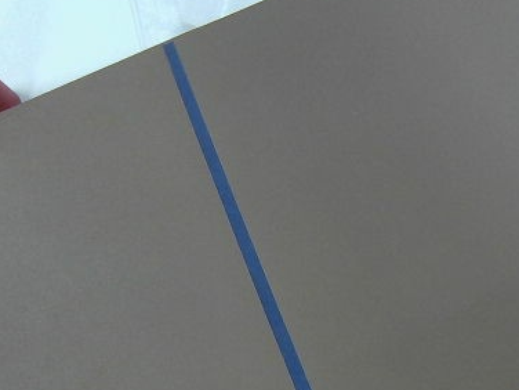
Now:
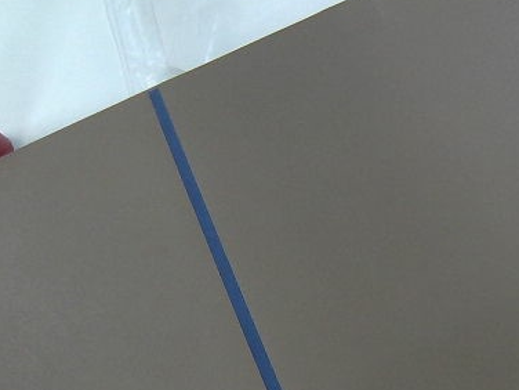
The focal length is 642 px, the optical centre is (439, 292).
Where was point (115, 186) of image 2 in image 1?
[127, 141]
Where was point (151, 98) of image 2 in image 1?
[165, 52]
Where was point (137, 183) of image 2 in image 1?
[150, 138]
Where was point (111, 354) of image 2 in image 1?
[121, 314]
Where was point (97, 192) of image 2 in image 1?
[108, 147]
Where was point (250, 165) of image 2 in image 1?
[268, 123]
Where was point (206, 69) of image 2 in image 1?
[223, 23]
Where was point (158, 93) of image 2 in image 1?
[172, 47]
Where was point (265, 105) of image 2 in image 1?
[284, 62]
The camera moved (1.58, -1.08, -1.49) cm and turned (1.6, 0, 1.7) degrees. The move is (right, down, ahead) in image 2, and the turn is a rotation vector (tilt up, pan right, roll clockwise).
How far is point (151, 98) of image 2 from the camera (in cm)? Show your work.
Match in image 1: (165, 52)
Lens distortion: small
Without the rotation = (165, 52) rotated by (-1.6, 0, -1.7) degrees = (161, 80)
Disparity in y = 80 − 98 = -18 px
Pixels from centre = 80 − 292 = -212 px
Depth = (focal length × move down − pixels from centre × move ahead) ÷ disparity = (642 × (-1.08) − (-212) × (-1.49)) ÷ (-18) = (-693.36 − 315.88) ÷ (-18) = -1009.24 ÷ (-18) = 56.1 cm
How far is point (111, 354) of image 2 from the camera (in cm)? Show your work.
Match in image 1: (121, 314)
Lens distortion: small
Without the rotation = (121, 314) rotated by (-1.6, 0, -1.7) degrees = (122, 341)
Disparity in y = 341 − 354 = -13 px
Pixels from centre = 341 − 292 = 49 px
Depth = (focal length × move down − pixels from centre × move ahead) ÷ disparity = (642 × (-1.08) − 49 × (-1.49)) ÷ (-13) = (-693.36 − (-73.01)) ÷ (-13) = -620.35 ÷ (-13) = 47.7 cm
